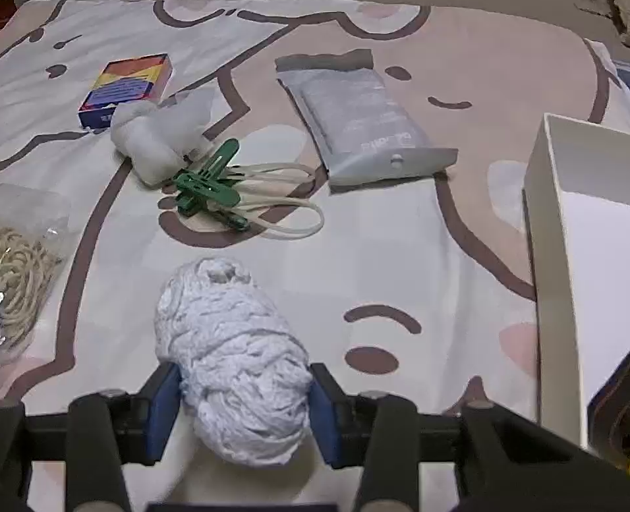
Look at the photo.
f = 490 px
distance from camera to the spot at pixel (x=64, y=213)? Tell me briefly. The spot at pixel (x=64, y=213) sits about 281 millimetres away.
Are the camera and the spot at pixel (x=300, y=390) separated by more than 310 millimetres? Nope.
How far is the spot at pixel (x=64, y=213) from the spot at pixel (x=441, y=269)? Tell me briefly. Roughly 229 millimetres in a straight line.
Depth to the spot at pixel (x=159, y=4), please. Tell me briefly. Its depth is about 476 millimetres.
is the spot at pixel (x=534, y=180) further away than 100 millimetres from cam Yep.
